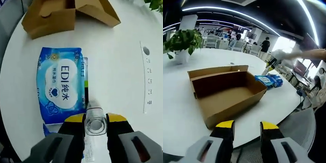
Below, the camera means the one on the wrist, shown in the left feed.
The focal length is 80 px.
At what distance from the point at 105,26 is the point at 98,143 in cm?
40.8

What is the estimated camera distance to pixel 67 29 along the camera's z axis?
0.222 metres

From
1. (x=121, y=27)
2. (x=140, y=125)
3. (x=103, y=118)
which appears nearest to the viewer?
(x=103, y=118)

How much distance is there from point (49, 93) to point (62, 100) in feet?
0.113

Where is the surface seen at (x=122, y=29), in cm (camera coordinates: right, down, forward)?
(15.4, -20.9, 24.2)

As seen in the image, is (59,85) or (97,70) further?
(97,70)

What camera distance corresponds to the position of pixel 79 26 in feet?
0.766

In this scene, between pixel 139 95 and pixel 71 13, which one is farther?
pixel 139 95

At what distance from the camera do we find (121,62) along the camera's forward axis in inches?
8.95

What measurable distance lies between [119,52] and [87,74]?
0.129m

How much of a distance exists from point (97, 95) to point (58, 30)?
0.762 feet

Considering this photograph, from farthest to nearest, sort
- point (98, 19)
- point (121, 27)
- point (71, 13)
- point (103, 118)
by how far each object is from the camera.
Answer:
point (121, 27) > point (98, 19) > point (71, 13) > point (103, 118)

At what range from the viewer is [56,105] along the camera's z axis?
171 mm

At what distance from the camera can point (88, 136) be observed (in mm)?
204

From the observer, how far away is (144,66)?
0.231 metres

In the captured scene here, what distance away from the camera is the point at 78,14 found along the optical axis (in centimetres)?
23.8

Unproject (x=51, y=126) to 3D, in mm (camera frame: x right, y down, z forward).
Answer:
(-76, 108, 165)

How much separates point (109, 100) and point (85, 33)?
0.221 meters

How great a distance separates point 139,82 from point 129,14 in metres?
0.356

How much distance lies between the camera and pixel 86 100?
0.683ft

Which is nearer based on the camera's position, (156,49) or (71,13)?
(71,13)

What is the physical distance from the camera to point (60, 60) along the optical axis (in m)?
0.181

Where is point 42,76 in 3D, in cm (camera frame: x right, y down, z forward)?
(-9.3, -1.2, 17.7)
